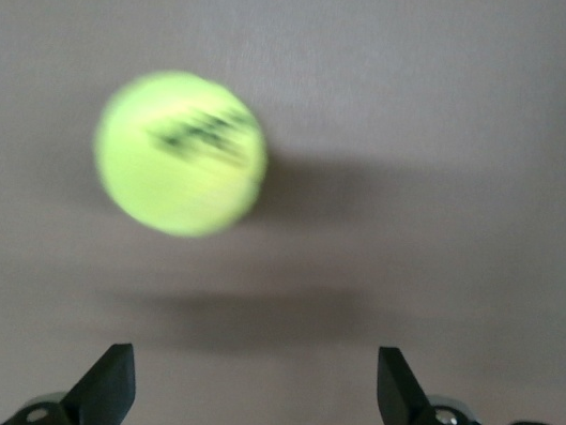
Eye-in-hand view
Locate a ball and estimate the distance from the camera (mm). x=180, y=153, 168 mm
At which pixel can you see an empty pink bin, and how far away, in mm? Not in the image.
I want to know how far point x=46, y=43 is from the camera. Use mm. 203
